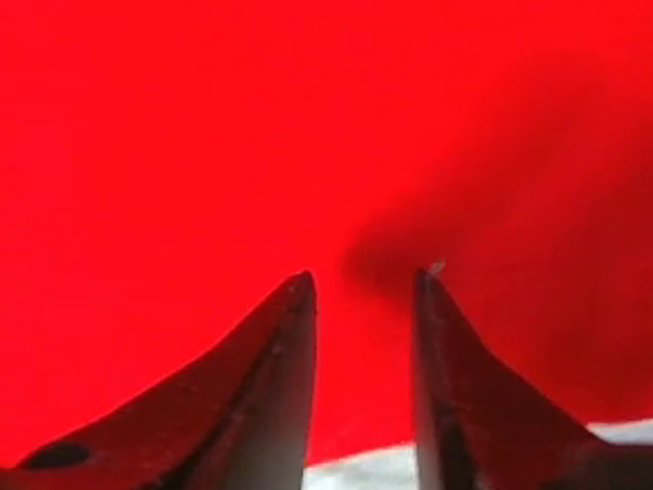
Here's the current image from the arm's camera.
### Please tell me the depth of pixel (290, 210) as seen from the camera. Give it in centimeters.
Approx. 15.9 centimeters.

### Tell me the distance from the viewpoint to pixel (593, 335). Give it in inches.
Approx. 6.3 inches.

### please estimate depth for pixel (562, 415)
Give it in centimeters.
Approx. 8.9 centimeters.

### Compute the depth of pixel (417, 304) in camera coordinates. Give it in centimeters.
Approx. 14.3 centimeters.

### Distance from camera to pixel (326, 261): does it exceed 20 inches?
No.

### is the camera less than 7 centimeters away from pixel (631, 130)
No.

